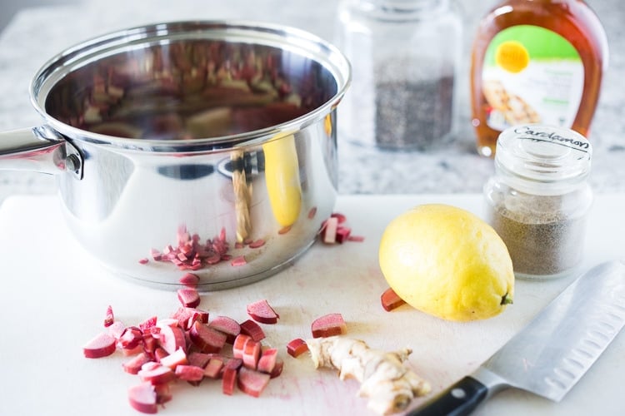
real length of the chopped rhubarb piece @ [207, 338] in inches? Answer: Probably 0.8 inches.
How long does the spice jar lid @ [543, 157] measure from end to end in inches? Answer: My estimate is 2.2 inches.
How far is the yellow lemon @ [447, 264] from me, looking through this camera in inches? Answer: I'd estimate 23.8 inches.
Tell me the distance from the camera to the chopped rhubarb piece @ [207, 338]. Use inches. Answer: Around 24.2 inches.
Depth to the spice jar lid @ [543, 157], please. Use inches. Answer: It's about 25.4 inches away.
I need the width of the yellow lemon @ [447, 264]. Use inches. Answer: It's about 2.3 inches across.
